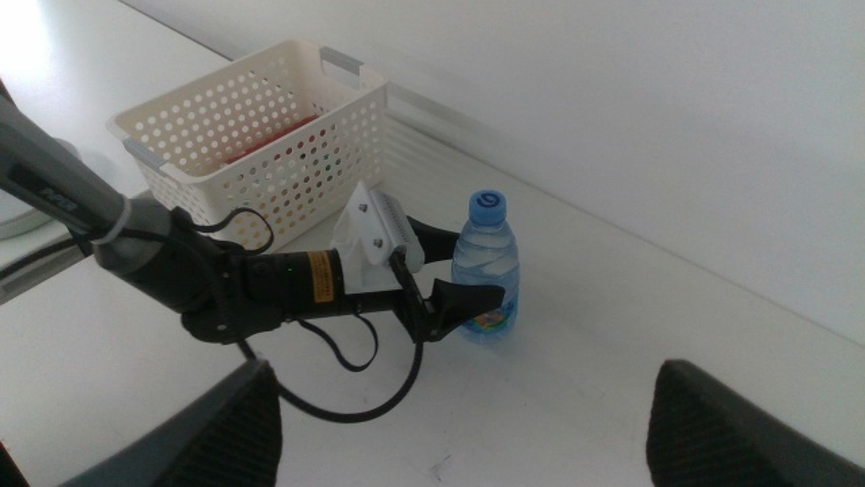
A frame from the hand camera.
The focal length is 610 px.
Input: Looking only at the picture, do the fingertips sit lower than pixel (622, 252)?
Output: yes
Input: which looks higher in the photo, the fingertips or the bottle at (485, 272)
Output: the bottle at (485, 272)
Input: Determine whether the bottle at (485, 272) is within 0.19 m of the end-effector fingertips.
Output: no
